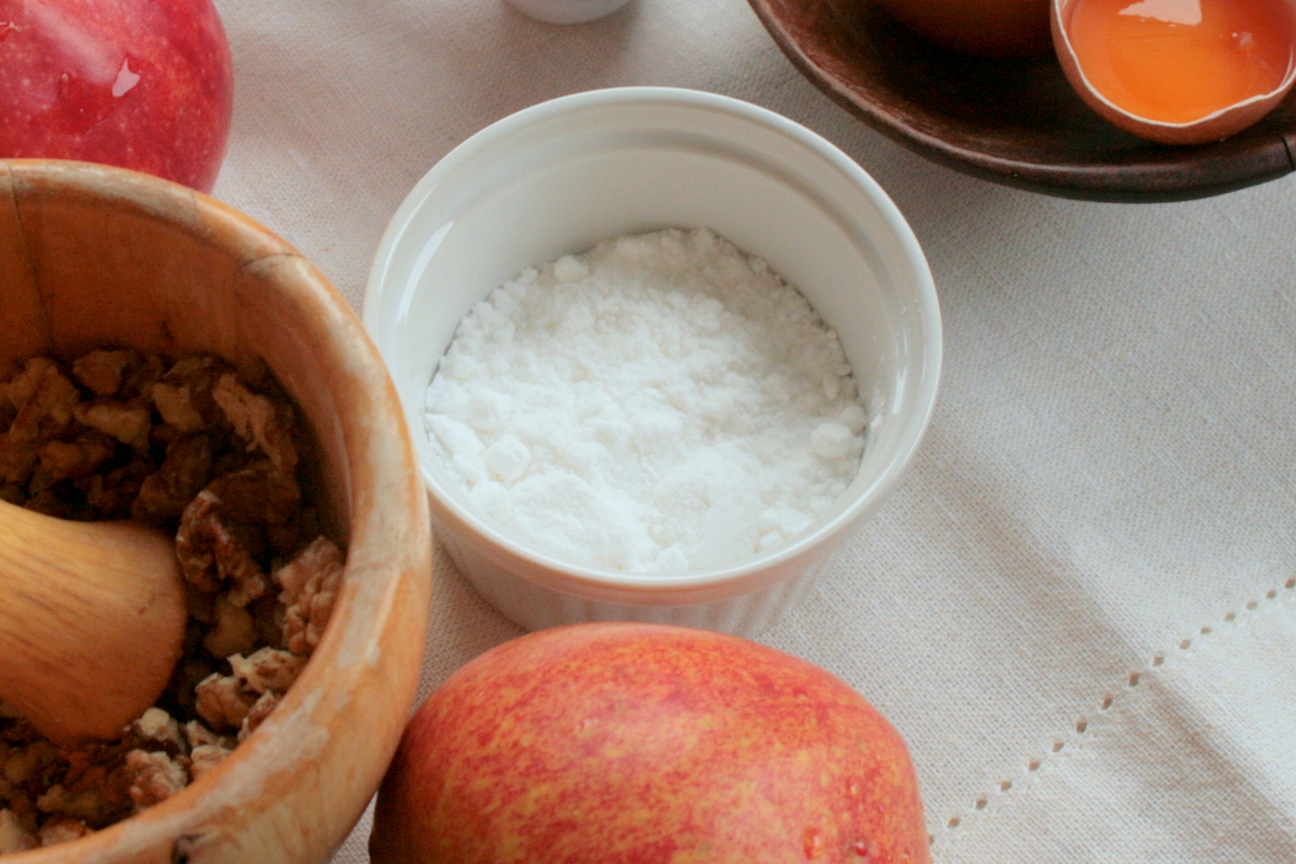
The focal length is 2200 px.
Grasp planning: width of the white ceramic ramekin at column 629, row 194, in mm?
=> 99 millimetres
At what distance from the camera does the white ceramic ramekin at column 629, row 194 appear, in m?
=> 0.408 metres
